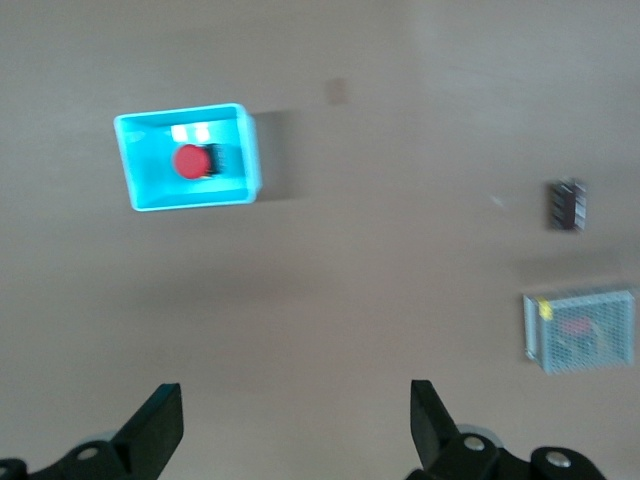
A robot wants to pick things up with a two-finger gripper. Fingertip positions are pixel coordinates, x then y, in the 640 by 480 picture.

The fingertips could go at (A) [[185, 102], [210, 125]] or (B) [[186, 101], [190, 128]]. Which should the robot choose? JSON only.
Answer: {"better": "B", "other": "off_balance"}

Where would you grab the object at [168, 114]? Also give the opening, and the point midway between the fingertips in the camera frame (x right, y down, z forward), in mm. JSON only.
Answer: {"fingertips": [[185, 102], [189, 127]], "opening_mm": 28, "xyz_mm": [-158, -151, 451]}

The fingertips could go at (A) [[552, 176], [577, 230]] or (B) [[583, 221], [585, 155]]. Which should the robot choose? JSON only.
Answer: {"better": "A", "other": "slips"}

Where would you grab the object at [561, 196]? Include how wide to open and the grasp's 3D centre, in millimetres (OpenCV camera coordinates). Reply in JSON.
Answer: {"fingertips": [[544, 206], [584, 202]], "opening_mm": 49, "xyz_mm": [303, -50, 483]}

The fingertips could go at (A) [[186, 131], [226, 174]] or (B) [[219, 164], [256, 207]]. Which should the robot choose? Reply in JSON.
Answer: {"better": "A", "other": "finger_hits_object"}

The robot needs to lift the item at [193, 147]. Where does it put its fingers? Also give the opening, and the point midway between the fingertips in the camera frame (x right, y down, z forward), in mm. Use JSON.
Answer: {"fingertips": [[195, 134], [203, 185]], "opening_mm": 60, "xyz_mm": [-146, -98, 455]}

